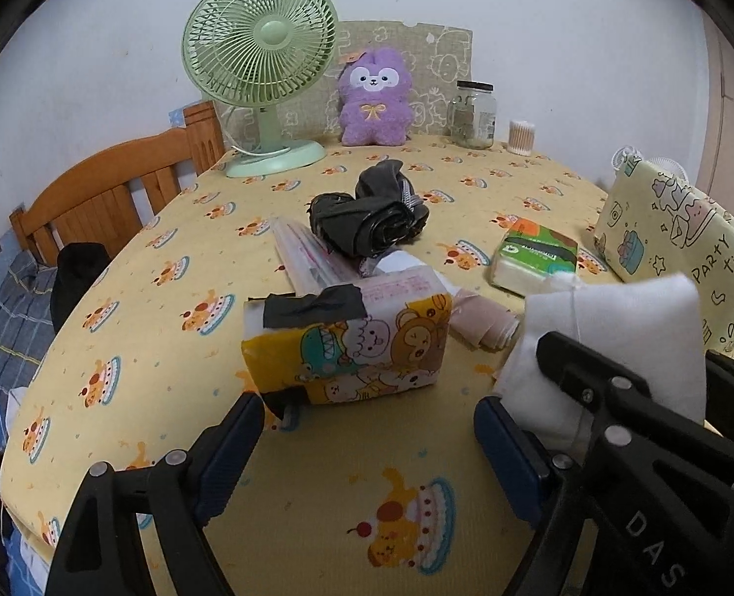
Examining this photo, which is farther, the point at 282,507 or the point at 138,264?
the point at 138,264

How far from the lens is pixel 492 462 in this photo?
0.286 ft

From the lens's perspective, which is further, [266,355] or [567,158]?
[567,158]

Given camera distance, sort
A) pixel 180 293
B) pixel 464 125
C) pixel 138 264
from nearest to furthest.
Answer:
pixel 180 293 → pixel 138 264 → pixel 464 125

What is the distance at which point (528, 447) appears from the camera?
2.85 inches

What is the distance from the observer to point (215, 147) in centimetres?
55.2

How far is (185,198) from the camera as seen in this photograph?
1.211ft

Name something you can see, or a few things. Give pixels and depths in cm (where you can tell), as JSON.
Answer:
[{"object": "cartoon-print tissue pack", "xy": [359, 344], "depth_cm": 9.7}, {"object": "purple plush toy", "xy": [373, 104], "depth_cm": 47.2}, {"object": "green fan", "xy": [261, 59]}, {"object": "glass jar", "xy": [472, 113]}]

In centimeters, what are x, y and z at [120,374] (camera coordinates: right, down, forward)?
(-15.1, 4.4, 13.5)

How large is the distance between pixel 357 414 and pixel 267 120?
47.6 cm

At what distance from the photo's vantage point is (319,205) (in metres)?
0.205

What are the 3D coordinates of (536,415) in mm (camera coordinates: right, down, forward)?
(63, 43, 93)

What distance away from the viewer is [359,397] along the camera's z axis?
0.393 feet

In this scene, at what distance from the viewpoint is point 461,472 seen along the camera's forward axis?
99 millimetres

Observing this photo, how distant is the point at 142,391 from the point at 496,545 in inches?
7.23

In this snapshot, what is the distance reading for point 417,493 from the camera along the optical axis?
9.3cm

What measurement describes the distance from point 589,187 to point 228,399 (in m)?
0.564

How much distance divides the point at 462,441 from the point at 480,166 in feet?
1.379
